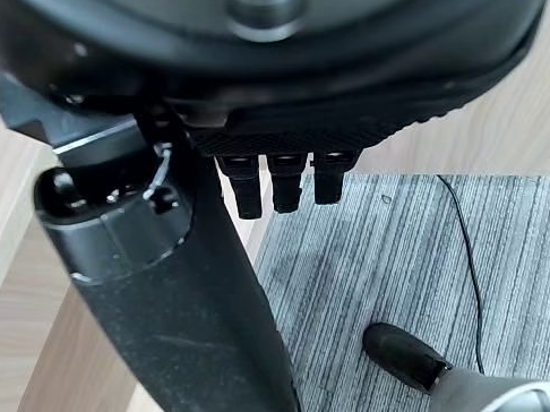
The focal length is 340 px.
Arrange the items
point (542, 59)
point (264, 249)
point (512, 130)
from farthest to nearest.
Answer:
point (264, 249), point (512, 130), point (542, 59)

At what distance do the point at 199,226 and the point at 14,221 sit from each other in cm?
24.2

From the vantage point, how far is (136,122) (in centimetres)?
5.9

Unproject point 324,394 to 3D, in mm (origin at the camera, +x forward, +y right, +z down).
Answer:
(537, 78, 302)

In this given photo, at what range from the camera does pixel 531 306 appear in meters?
0.510

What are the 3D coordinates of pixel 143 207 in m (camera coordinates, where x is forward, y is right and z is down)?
(0.060, -0.024, 0.000)

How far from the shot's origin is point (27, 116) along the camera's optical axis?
0.059 m

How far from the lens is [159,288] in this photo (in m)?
0.065

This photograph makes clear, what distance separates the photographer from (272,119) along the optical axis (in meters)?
0.065

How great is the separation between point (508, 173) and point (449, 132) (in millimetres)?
158

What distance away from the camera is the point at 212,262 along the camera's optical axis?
7.1 cm

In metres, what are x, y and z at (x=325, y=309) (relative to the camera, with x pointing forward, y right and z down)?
(0.578, 0.084, 0.176)

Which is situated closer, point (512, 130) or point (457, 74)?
point (457, 74)

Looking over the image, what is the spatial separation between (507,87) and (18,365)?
0.793m

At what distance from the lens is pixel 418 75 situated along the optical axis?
58mm

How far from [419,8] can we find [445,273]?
0.572 metres

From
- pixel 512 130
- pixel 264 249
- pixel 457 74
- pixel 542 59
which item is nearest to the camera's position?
pixel 457 74

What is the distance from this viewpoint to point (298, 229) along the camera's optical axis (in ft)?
2.086

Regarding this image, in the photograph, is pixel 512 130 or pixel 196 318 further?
pixel 512 130

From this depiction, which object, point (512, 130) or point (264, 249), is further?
point (264, 249)

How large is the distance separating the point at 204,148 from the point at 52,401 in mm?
717

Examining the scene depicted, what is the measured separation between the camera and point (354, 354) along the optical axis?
54.4 cm

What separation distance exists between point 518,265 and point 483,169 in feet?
0.512
